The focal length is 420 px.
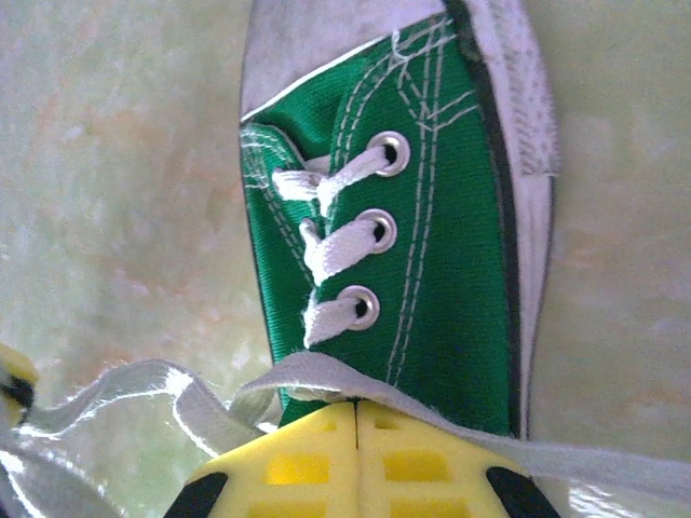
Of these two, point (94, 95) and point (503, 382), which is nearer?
point (503, 382)

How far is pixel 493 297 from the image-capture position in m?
0.090

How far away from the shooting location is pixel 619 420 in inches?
3.96

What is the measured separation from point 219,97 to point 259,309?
0.309 ft

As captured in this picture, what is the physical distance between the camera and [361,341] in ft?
0.300

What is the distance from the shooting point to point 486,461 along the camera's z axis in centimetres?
6.5

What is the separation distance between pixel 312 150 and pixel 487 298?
56 mm

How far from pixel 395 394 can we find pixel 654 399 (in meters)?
0.063

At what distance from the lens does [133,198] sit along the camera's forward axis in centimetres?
22.6

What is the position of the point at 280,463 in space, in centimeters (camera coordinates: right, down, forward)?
(-1.1, 3.4, 7.0)

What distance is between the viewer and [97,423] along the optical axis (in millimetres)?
253

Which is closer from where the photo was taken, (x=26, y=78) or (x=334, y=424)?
(x=334, y=424)

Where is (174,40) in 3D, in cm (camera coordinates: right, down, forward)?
(-8.4, -10.6, 20.2)

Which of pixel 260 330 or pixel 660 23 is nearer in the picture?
pixel 660 23

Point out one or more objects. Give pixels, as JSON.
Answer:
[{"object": "white lace", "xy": [325, 372]}]

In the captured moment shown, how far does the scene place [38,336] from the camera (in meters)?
0.305

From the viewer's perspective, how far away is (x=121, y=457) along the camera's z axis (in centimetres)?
23.8
